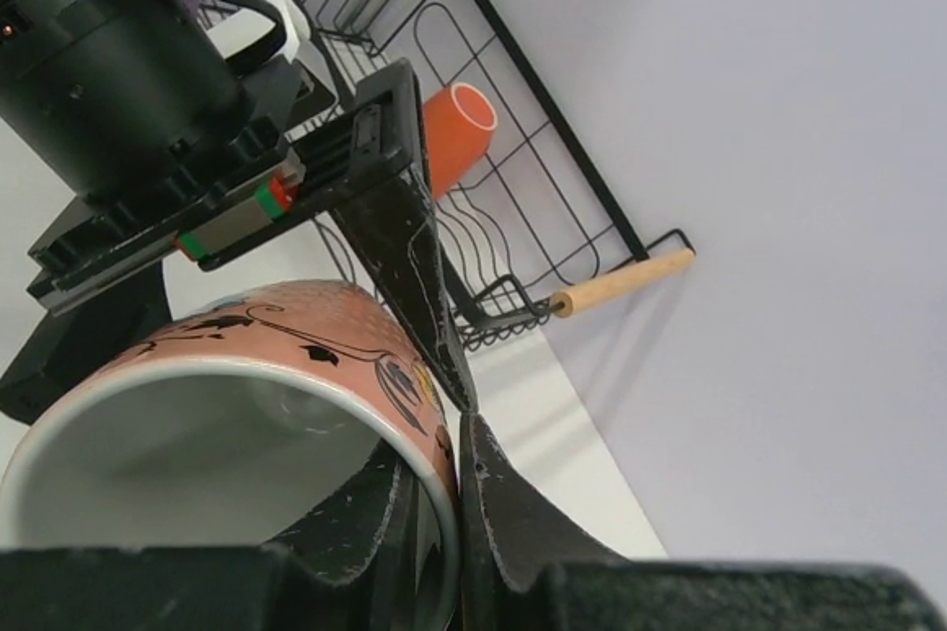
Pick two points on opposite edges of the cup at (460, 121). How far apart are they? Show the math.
Physical size ≈ 8.4 cm
Edges: (457, 83), (464, 173)
Size in the image = √((464 − 457)² + (173 − 83)²) = 90 px
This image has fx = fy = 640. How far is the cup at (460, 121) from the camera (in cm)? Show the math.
Depth = focal length × physical size / size in the image = 640 × 8.4 / 90 = 59.7 cm
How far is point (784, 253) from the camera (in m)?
0.567
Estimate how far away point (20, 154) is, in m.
0.423
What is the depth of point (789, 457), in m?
0.594
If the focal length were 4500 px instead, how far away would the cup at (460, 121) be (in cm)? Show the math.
Depth = focal length × physical size / size in the image = 4500 × 8.4 / 90 = 420.0 cm
